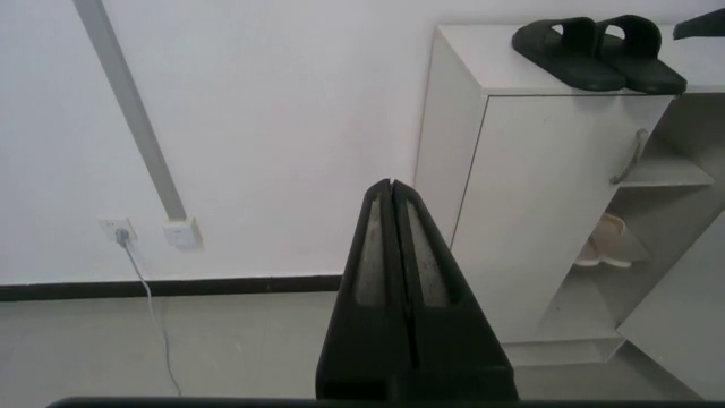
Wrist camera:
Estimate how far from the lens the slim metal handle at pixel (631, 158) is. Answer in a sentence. That's 54.3 cm.
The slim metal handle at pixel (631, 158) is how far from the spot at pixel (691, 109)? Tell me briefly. Roughly 35.3 cm.
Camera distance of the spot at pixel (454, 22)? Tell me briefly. About 68.0 cm from the camera.
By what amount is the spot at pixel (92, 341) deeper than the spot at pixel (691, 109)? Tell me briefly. Around 31.4 cm, I think.
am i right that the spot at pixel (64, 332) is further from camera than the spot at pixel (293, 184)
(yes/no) Yes.
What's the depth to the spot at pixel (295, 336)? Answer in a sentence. That's 107.1 cm.
